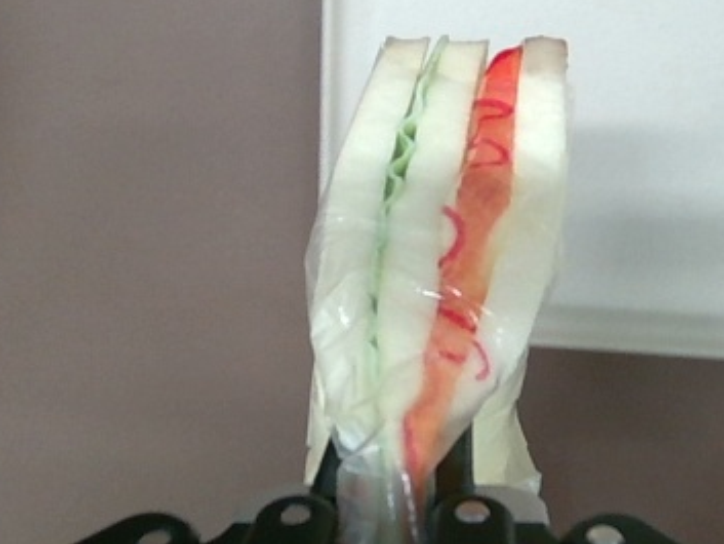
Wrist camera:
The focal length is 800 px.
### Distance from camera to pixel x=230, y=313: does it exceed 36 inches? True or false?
false

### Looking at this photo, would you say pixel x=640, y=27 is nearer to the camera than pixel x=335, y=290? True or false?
false

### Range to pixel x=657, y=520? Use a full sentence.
The image puts pixel x=657, y=520 at a depth of 16.5 inches.

